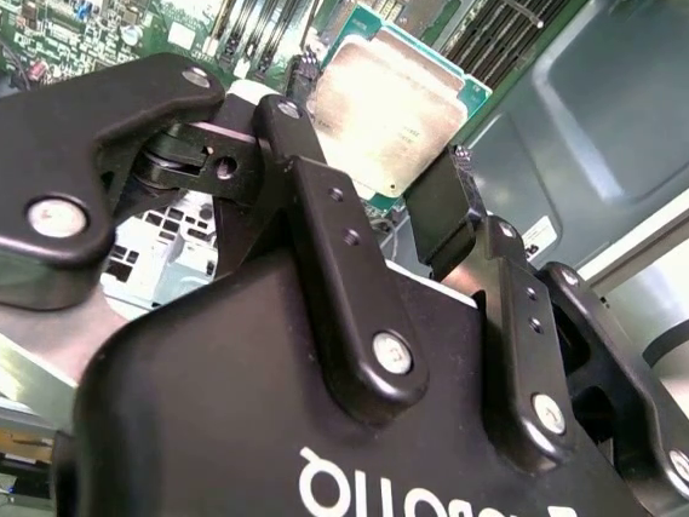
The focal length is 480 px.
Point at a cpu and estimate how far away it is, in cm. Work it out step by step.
Location: (394, 101)
Edge pixels: (321, 71), (439, 152)
Apparent span = √((439 - 321)² + (152 - 71)²) = 143 px
Physical span ≈ 4.4 cm
Distance = focal length × physical span / apparent span = 480 × 4.4 / 143 = 14.8 cm
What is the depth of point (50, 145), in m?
0.069
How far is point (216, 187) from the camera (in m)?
0.110
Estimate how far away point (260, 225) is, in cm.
9.9
